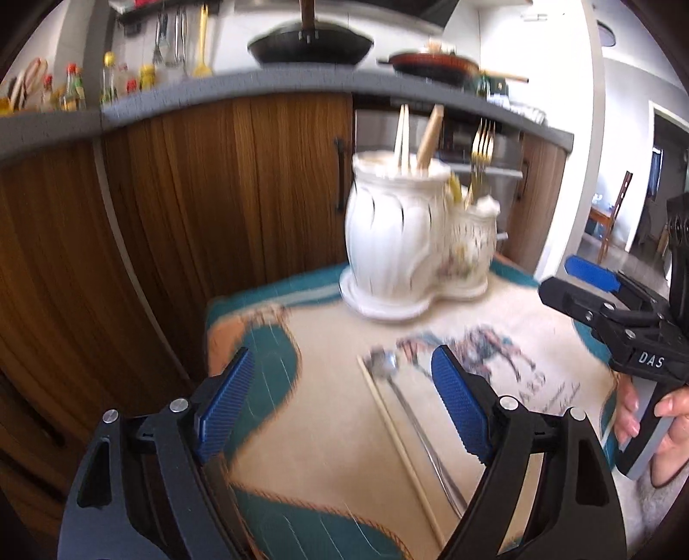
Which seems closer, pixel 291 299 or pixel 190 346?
pixel 291 299

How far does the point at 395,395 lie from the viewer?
0.20 meters

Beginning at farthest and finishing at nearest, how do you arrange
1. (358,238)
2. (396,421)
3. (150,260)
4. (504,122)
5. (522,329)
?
(504,122) → (150,260) → (522,329) → (358,238) → (396,421)

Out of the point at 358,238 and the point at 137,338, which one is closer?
the point at 358,238

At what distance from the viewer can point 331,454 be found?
154 millimetres

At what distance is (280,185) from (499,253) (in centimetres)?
78.7

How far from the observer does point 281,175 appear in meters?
0.44

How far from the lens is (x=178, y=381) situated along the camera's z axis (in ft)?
1.71

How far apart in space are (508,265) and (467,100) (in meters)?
0.39

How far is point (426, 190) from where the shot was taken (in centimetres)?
18.4

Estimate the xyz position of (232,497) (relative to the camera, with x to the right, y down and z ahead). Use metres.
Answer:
(-0.071, 0.141, 0.119)

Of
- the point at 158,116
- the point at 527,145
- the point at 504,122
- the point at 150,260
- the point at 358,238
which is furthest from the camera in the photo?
the point at 527,145

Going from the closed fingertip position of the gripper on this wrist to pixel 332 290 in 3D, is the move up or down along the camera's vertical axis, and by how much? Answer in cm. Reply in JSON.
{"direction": "up", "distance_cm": 2.6}

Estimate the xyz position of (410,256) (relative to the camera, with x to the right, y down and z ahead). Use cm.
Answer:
(5.5, -2.1, 20.6)

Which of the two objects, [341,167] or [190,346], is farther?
[190,346]

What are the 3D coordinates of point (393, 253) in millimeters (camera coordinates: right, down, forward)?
(42, -23, 206)

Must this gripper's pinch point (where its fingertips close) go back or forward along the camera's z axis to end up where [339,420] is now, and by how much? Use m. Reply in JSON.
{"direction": "forward", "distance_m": 0.046}

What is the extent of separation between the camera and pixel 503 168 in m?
0.63

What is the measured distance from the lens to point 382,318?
26.6 cm

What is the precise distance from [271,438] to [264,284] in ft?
1.35

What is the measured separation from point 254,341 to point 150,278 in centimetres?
35.8

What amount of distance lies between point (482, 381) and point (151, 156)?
1.634ft

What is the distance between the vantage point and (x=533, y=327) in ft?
0.81

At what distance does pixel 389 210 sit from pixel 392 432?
0.538 ft

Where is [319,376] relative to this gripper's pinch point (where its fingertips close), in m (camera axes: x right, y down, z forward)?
(-0.018, 0.043, 0.080)

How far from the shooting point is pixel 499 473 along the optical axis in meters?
0.04

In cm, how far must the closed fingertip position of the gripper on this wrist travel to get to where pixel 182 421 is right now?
8.4
